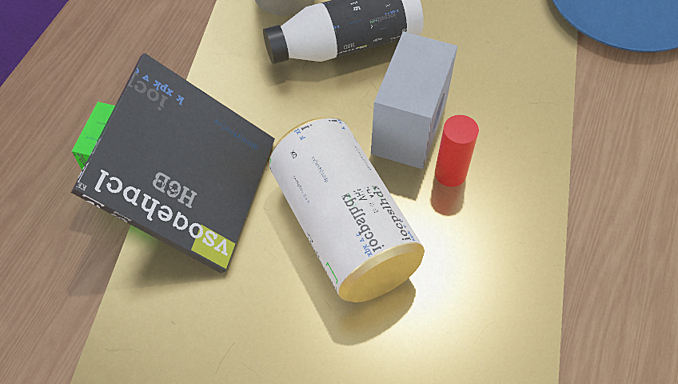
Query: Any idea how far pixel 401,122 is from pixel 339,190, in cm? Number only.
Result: 8.0
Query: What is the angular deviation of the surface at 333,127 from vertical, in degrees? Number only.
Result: 61
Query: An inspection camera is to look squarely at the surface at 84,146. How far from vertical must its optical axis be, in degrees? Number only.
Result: 0
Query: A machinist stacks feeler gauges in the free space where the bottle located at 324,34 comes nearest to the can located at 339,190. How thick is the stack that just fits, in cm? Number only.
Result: 8.4
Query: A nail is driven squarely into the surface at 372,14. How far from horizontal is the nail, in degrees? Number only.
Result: 57
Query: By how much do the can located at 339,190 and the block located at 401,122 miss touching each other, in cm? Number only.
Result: 1.7
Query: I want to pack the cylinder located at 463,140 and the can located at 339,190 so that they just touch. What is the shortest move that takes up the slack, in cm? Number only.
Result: 5.2
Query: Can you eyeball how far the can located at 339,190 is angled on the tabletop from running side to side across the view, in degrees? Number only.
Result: 63
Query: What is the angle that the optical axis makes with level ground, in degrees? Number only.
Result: 60
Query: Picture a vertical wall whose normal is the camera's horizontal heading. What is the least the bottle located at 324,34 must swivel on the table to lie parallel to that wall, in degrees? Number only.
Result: 20
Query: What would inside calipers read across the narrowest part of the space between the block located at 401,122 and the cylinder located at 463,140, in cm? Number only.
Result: 0.9
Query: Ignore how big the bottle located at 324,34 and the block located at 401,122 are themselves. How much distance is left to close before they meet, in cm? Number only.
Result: 3.5
